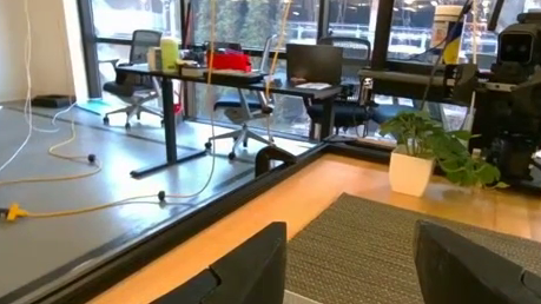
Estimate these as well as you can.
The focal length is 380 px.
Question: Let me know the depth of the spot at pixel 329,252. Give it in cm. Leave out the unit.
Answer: 45.1

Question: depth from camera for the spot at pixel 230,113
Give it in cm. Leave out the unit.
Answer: 334.2

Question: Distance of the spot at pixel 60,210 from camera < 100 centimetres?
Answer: No.

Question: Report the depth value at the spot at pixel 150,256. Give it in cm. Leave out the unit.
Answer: 42.5

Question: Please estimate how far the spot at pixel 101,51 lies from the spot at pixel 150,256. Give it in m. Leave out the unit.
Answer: 4.818

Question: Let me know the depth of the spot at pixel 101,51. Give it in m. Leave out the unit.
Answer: 4.694

